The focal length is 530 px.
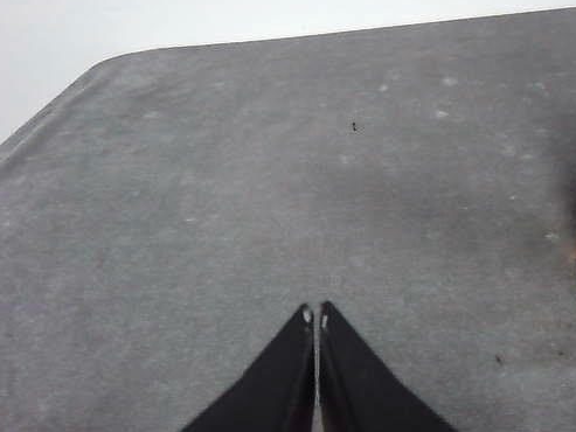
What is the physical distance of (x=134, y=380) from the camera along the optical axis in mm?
273

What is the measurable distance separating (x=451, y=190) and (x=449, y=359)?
14.1 centimetres

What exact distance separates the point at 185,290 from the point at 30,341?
0.086 meters

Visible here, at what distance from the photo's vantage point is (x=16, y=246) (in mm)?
385

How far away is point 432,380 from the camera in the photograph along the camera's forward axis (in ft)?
0.798

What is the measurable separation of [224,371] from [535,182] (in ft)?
0.773

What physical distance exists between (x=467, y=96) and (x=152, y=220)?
0.962 feet

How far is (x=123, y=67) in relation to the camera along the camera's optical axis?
69.9 centimetres

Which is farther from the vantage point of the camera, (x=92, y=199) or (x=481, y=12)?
(x=481, y=12)

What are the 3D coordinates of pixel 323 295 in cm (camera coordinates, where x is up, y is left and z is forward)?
(-4.5, -2.0, 29.7)

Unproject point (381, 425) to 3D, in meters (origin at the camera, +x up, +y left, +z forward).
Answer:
(-0.029, -0.013, 0.074)

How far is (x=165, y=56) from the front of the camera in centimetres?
70.7

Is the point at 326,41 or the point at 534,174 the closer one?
the point at 534,174

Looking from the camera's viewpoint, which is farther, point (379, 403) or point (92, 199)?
point (92, 199)

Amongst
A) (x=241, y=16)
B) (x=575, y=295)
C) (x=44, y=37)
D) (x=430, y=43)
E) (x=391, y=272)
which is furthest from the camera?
(x=44, y=37)

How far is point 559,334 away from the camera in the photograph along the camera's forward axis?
25.0cm

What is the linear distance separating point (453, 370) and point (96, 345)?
18.7cm

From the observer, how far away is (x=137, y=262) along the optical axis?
0.349m

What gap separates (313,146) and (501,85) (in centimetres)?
19.0

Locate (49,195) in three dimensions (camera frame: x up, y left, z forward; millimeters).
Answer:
(17, 190, 436)

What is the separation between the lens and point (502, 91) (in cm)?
46.3

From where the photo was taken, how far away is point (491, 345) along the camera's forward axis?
0.827 feet

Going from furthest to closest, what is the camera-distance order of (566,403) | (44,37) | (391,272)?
1. (44,37)
2. (391,272)
3. (566,403)
